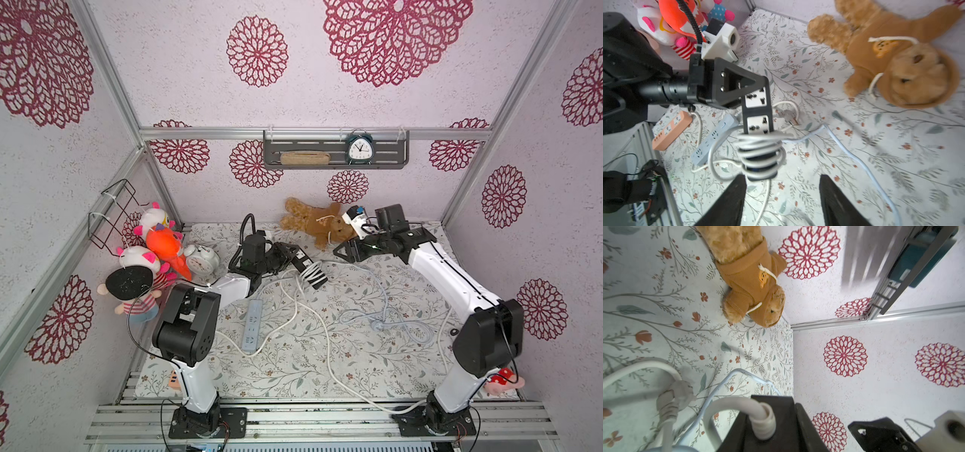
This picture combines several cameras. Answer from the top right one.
sensor-to-strip at pixel (x=757, y=119) distance: 202 mm
the strip at pixel (x=757, y=119) L-R distance from jaws: left: 42 mm
